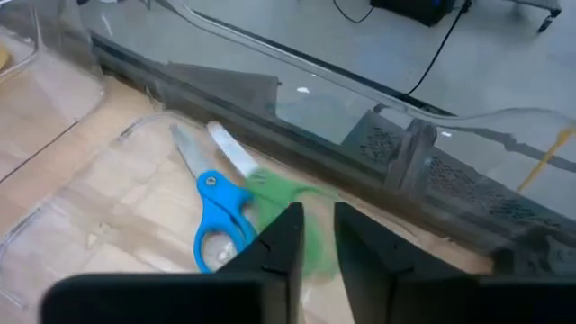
Must the gripper travel right to line up horizontally with the green-handled scissors at (274,190), which stays where it is?
=> No.
Would the blue scissors at (225,197) be too far for the gripper if its fingertips can move just 20 cm?
=> No.
Hey, if I nudge the gripper 10 cm forward, are the fingertips going to end up short of the green-handled scissors at (274,190)?
=> No.
